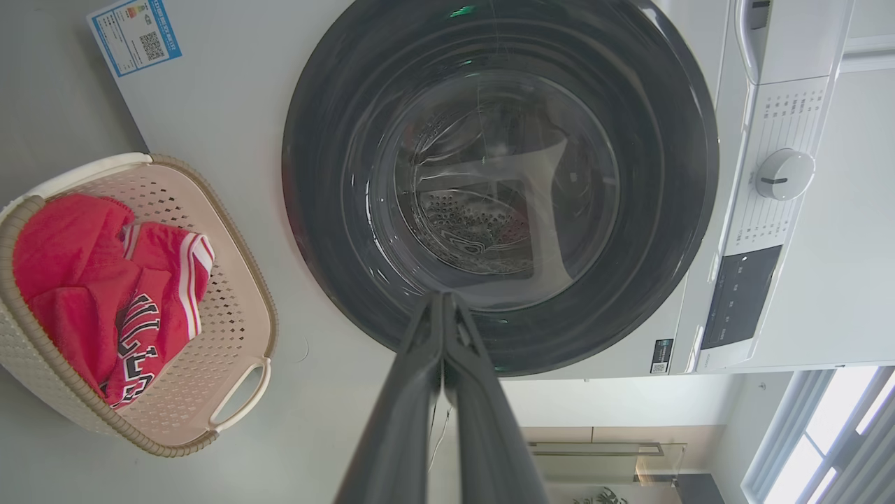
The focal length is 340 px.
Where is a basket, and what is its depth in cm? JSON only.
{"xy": [238, 308], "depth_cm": 44.4}
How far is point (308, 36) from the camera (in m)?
0.326
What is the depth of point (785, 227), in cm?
38.5
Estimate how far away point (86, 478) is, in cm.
34.6
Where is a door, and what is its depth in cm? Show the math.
Position in the image: (671, 174)
Edges: (284, 188), (715, 188)
Apparent span = 715 - 284 = 431 px
Actual span ~ 44.5 cm
Distance from the camera = focal length * actual span / apparent span = 340 * 44.5 / 431 = 35.1 cm
